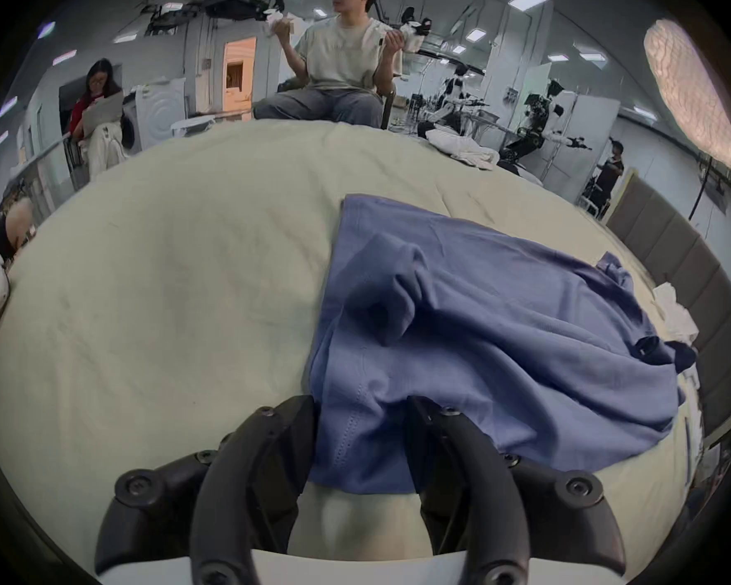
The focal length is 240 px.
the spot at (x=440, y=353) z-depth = 12.5 cm
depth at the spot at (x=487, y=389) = 11.3 cm
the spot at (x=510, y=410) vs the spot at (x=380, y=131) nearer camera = the spot at (x=510, y=410)
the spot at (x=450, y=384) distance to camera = 11.2 cm
